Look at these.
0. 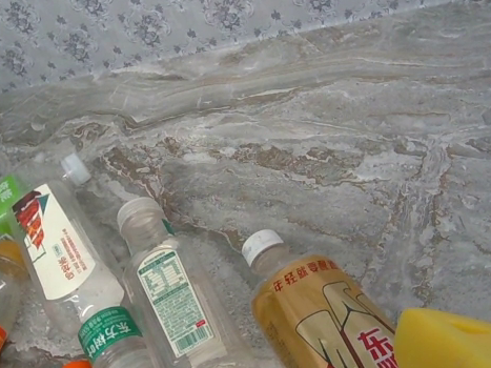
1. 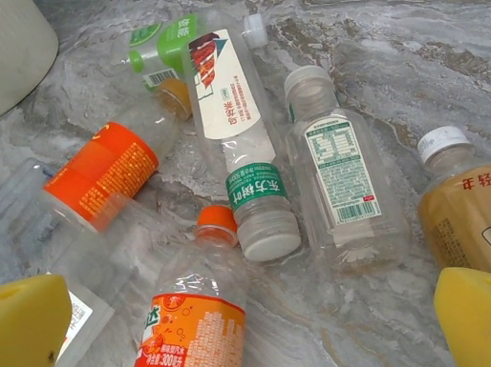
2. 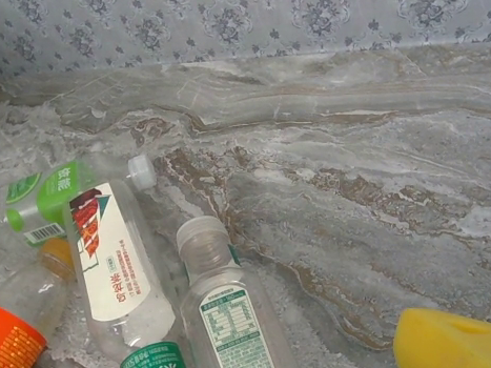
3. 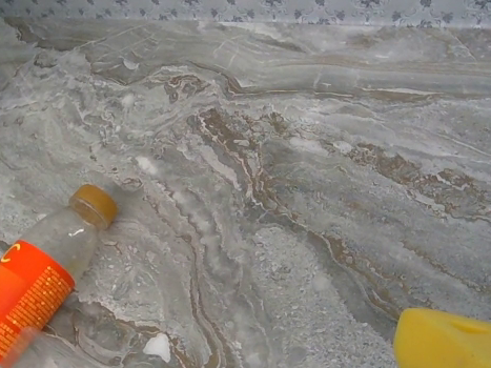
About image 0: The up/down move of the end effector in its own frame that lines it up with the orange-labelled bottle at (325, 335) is 98 mm down.
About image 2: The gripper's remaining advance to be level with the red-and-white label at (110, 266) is 164 mm.
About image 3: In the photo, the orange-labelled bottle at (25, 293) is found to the left of the gripper.
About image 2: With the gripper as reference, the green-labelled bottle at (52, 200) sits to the left.
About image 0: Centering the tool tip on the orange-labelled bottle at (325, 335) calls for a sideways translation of 72 mm to the right.
